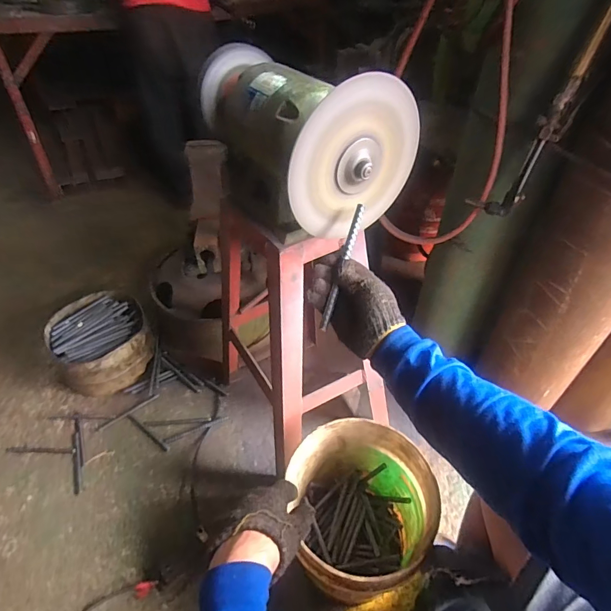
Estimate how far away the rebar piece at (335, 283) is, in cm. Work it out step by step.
Edge pixels: (361, 204), (321, 329)
Physical size ≈ 18.9 cm
Size in the image = √((361 - 321)² + (329 - 204)²) = 131 px
Focal length ≈ 390 px
Depth = focal length · physical size / size in the image = 390 · 18.9 / 131 = 56.3 cm
